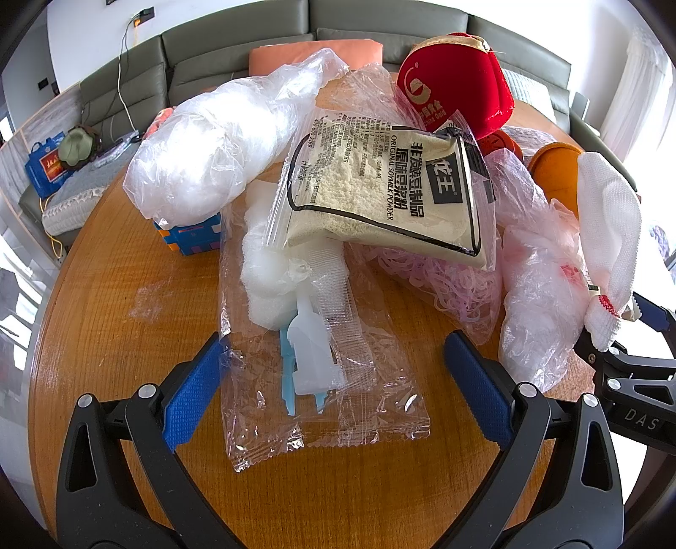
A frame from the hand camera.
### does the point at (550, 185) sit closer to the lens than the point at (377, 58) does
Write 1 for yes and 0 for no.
1

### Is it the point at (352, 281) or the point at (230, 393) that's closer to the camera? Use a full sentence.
Looking at the point at (352, 281) and the point at (230, 393), the camera sits closer to the point at (230, 393).

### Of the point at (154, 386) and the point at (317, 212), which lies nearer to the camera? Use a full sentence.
Of the point at (154, 386) and the point at (317, 212), the one in front from the camera's view is the point at (154, 386).

